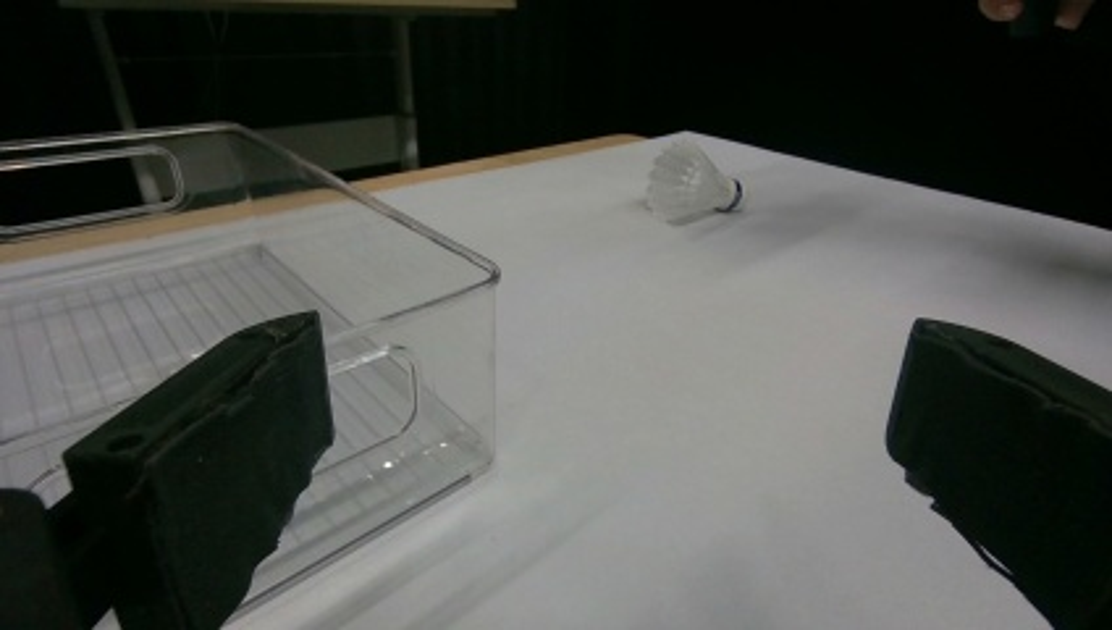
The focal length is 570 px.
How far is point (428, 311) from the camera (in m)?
0.158
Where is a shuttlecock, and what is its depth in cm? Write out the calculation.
Position in the image: (688, 185)
Edge pixels: (655, 161), (712, 211)
Apparent size = √((712 − 655)² + (211 − 161)²) = 76 px
Physical size ≈ 6.0 cm
Depth = focal length × physical size / apparent size = 570 × 6.0 / 76 = 45.0 cm
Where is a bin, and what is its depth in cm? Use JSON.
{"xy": [263, 287], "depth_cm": 31.8}
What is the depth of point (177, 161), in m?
0.322
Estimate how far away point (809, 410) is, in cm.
25.0
